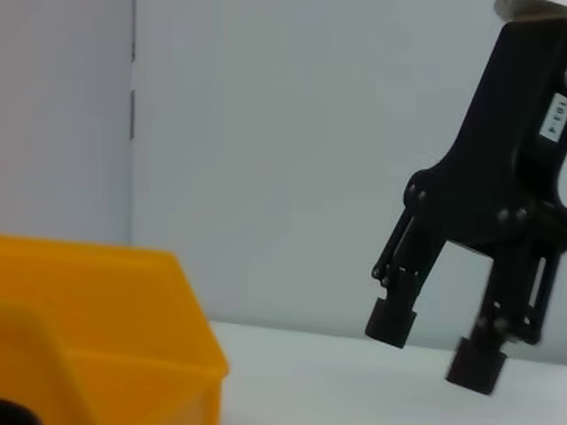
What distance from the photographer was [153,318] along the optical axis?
500mm

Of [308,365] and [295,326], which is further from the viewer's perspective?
[295,326]

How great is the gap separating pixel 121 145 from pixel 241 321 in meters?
0.190

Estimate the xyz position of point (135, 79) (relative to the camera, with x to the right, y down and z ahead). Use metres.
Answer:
(-0.131, -0.118, 0.843)

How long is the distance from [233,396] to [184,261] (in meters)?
0.245

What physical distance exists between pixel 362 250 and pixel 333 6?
20.5 cm

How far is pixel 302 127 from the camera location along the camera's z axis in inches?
31.76

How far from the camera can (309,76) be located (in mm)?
799

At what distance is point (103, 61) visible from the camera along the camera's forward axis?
79.1cm

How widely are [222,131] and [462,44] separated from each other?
0.708 ft

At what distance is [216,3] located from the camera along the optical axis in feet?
2.668

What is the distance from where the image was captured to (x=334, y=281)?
81.6 cm

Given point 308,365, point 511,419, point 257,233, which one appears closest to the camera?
point 511,419

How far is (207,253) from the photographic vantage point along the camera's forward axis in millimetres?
850

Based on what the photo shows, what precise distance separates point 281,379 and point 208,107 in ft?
0.880

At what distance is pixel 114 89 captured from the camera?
81.4cm

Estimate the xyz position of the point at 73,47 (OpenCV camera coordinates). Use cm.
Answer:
(-16.3, -12.9, 74.2)

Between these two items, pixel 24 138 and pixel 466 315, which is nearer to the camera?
pixel 24 138

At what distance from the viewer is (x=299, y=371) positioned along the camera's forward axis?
0.697 metres

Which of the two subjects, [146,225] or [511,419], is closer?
[511,419]

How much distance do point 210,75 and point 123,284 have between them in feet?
1.178

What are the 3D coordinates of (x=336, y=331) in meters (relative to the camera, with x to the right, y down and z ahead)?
(0.046, 0.104, 0.822)

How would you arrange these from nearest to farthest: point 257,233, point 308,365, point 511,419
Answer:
1. point 511,419
2. point 308,365
3. point 257,233
